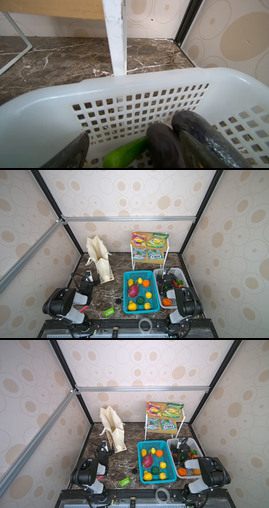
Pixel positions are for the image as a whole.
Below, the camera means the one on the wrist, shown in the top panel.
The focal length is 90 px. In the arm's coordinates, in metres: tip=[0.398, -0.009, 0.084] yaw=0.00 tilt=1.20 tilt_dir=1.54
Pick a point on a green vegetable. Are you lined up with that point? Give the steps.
Green vegetable: at (124, 151)
Where the gripper would land, going straight down: (131, 146)
Gap right in the picture ~ -0.008 m
Gap up in the picture ~ -0.007 m
Picture right, in the arm's axes = (cos(yaw), sin(yaw)) = (cos(0.00), sin(0.00)) = (1.000, 0.000)
Picture up, in the arm's axes = (-sin(yaw), cos(yaw)) = (0.000, 1.000)
Move = gap right * picture right + gap up * picture up = -0.008 * (1.000, 0.000) + (-0.007) * (0.000, 1.000) = (-0.008, -0.007) m
Goal = tip + move = (0.398, -0.009) + (-0.008, -0.007) = (0.390, -0.016) m
Distance to move = sqrt((-0.008)**2 + (-0.007)**2) = 0.011 m
Lined up (within 0.02 m)? 0.011 < 0.02, so yes
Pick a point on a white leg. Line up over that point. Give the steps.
White leg: at (116, 43)
Where the gripper would land, going straight down: (131, 146)
Gap right in the picture ~ -0.019 m
Gap up in the picture ~ 0.047 m
Picture right, in the arm's axes = (cos(yaw), sin(yaw)) = (cos(0.00), sin(0.00)) = (1.000, 0.000)
Picture up, in the arm's axes = (-sin(yaw), cos(yaw)) = (0.000, 1.000)
Move = gap right * picture right + gap up * picture up = -0.019 * (1.000, 0.000) + 0.047 * (0.000, 1.000) = (-0.019, 0.047) m
Goal = tip + move = (0.398, -0.009) + (-0.019, 0.047) = (0.379, 0.038) m
Distance to move = sqrt((-0.019)**2 + 0.047**2) = 0.051 m
Lined up already (within 0.02 m)? 0.051 >= 0.02, so no
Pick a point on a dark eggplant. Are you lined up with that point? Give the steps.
Dark eggplant: at (160, 142)
Where the gripper would land, going straight down: (131, 146)
Gap right in the picture ~ 0.032 m
Gap up in the picture ~ 0.000 m
Picture right, in the arm's axes = (cos(yaw), sin(yaw)) = (cos(0.00), sin(0.00)) = (1.000, 0.000)
Picture up, in the arm's axes = (-sin(yaw), cos(yaw)) = (0.000, 1.000)
Move = gap right * picture right + gap up * picture up = 0.032 * (1.000, 0.000) + 0.000 * (0.000, 1.000) = (0.032, 0.000) m
Goal = tip + move = (0.398, -0.009) + (0.032, 0.000) = (0.430, -0.009) m
Distance to move = sqrt(0.032**2 + 0.000**2) = 0.032 m
Lined up (within 0.02 m)? 0.032 >= 0.02, so no
